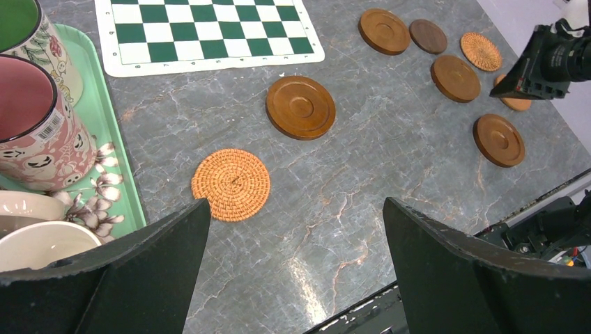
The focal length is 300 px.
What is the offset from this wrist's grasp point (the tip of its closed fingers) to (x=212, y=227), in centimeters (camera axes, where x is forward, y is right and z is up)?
(21.7, -10.4, -5.3)

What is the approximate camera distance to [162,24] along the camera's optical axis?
0.453m

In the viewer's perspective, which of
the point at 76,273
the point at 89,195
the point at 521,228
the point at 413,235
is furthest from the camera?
the point at 521,228

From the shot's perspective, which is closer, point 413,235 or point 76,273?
point 76,273

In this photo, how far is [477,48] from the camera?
0.666 meters

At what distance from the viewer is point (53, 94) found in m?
0.255

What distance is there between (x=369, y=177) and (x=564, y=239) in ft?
1.070

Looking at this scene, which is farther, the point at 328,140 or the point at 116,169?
the point at 328,140

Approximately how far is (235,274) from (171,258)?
0.268 m

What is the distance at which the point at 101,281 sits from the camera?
67mm

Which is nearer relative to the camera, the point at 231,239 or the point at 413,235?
the point at 413,235

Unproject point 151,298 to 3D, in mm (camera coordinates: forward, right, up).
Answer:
(90, -45, -39)

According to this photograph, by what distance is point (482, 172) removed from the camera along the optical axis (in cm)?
53.1

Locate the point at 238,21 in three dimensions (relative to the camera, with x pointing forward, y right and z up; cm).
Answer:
(49.7, -10.2, 24.3)

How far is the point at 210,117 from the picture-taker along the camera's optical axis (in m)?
0.419

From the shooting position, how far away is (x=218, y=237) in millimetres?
363

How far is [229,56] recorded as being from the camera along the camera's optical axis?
466 mm

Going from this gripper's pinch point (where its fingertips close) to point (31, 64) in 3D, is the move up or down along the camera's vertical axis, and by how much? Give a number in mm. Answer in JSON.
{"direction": "up", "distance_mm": 109}

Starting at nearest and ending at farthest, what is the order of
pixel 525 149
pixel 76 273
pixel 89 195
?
pixel 76 273 < pixel 89 195 < pixel 525 149

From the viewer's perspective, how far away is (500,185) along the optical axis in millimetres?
532

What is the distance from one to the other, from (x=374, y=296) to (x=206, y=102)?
0.349 m

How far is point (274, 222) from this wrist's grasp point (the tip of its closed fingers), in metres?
0.248

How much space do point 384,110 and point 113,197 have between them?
421mm

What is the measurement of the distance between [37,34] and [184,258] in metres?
0.308

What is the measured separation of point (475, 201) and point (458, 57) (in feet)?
1.071

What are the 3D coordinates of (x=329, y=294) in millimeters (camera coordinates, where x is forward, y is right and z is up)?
(375, 37, -158)

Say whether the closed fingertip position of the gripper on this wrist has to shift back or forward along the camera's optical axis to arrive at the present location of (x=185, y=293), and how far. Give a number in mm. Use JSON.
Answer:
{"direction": "back", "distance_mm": 34}
